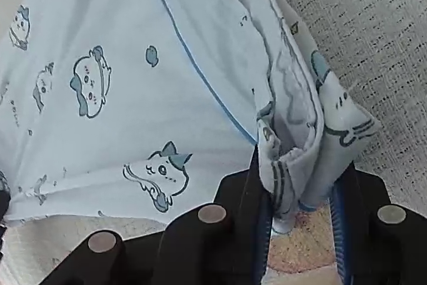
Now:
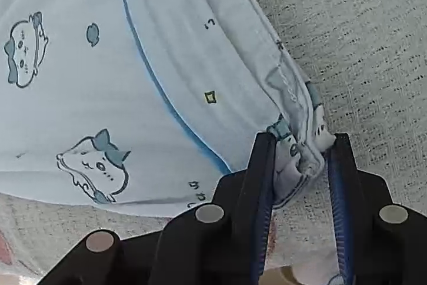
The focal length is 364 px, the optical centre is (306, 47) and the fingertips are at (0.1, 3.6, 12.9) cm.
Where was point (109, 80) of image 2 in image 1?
[169, 94]
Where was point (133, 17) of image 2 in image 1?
[181, 32]
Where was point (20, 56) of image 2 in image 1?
[88, 90]
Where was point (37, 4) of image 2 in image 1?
[95, 39]
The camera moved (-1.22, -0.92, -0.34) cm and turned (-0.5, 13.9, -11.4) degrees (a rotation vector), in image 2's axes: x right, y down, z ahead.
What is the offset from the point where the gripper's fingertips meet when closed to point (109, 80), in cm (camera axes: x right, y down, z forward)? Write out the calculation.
In image 1: (169, 94)
Lens distortion: too large to triangulate
Depth ≈ 13.7 cm
Right of the camera ≈ -8.3 cm
Down from the camera ≈ 1.4 cm
From the fingertips = (right, down, depth) − fingertips = (-8.3, 1.4, 13.7) − (0.1, 3.6, 12.9) = (-8.4, -2.2, 0.8) cm
If I closed now, would that point be between the fingertips? no
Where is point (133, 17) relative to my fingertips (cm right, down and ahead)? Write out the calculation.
In image 1: (181, 32)
Lens distortion: too large to triangulate
Depth ≈ 13.6 cm
Right of the camera ≈ -7.0 cm
Down from the camera ≈ -1.2 cm
From the fingertips = (right, down, depth) − fingertips = (-7.0, -1.2, 13.6) − (0.1, 3.6, 12.9) = (-7.1, -4.8, 0.7) cm
If I closed now, would that point be between the fingertips? no
